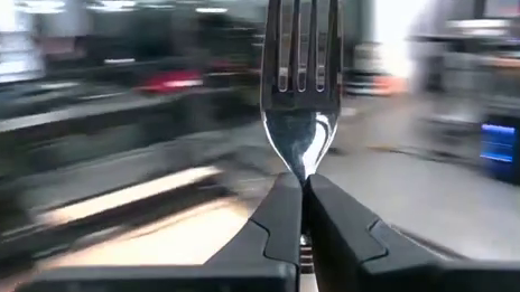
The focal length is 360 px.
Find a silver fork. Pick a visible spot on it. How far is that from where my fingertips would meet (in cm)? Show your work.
Where the fingertips would meet: at (307, 186), depth ≈ 10.9 cm
Silver fork: at (299, 92), depth ≈ 12.5 cm
Forward = object depth - fingertip depth = 12.5 - 10.9 = 1.6 cm
Right of the fingertips ≈ -0.1 cm
Down from the fingertips ≈ -3.0 cm
Straight-line distance = √(forward² + right² + down²) = √(1.6² + (-0.1)² + (-3.0)²) = 3.4 cm
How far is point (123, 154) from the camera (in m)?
3.43
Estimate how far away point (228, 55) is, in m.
2.44
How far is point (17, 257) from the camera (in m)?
0.53
